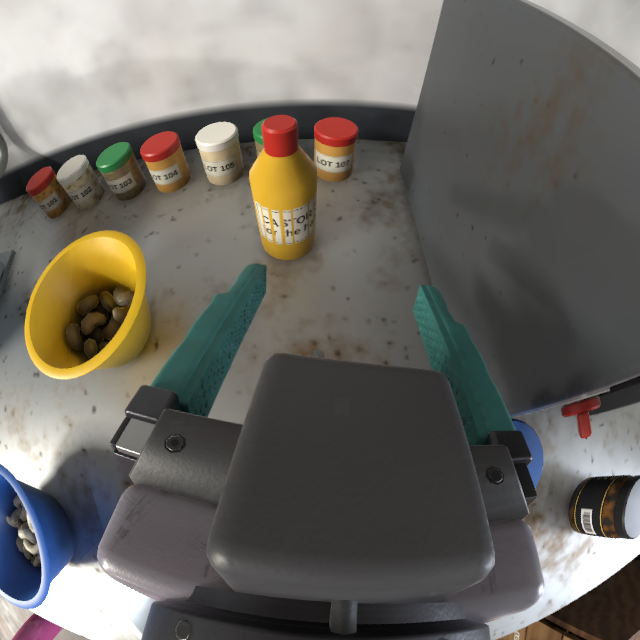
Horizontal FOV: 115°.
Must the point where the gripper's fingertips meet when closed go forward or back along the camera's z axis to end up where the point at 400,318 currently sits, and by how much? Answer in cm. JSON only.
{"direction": "forward", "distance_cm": 14.6}

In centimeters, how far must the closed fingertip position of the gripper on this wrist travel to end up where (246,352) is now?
15.9

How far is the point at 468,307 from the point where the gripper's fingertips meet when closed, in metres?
0.139

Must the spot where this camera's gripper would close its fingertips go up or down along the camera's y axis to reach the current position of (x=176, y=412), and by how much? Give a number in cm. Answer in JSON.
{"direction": "down", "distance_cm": 3.8}

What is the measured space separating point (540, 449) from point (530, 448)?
0.034 ft

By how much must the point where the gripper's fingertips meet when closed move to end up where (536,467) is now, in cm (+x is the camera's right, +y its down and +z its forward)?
(14.6, 12.5, 1.0)

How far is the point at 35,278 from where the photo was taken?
0.323 metres

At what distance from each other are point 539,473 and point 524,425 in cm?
4.0

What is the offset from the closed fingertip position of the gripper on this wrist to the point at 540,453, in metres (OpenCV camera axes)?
(0.151, 0.116, 0.014)

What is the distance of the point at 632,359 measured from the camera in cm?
8.9

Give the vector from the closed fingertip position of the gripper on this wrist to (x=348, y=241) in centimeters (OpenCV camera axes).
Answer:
(2.0, -7.1, 18.1)

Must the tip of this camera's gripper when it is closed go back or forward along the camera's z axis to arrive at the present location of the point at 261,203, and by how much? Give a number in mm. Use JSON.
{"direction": "forward", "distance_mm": 94}

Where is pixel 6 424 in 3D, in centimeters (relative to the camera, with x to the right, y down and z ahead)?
(-39.2, 13.1, 24.2)

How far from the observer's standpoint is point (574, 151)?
4.25 inches

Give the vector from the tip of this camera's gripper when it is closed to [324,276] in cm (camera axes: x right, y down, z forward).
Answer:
(-0.7, -2.8, 16.2)

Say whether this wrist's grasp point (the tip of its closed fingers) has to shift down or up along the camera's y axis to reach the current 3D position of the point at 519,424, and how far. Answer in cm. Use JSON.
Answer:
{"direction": "down", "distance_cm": 9.3}

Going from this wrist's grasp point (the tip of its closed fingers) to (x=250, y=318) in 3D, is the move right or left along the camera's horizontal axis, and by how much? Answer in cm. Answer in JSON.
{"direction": "left", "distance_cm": 4.3}

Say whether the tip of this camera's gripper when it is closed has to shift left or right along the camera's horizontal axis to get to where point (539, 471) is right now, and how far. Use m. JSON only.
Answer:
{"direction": "right", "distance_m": 0.149}

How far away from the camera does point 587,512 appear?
0.650 feet
